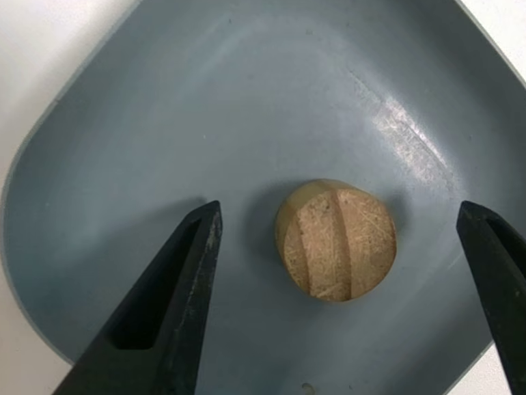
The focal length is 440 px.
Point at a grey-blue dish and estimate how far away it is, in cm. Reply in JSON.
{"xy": [142, 117], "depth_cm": 12.0}
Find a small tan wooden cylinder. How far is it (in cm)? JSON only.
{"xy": [336, 240], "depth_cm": 11.1}
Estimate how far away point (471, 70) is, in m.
0.125
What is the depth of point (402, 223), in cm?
14.3
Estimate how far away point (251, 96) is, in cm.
12.6
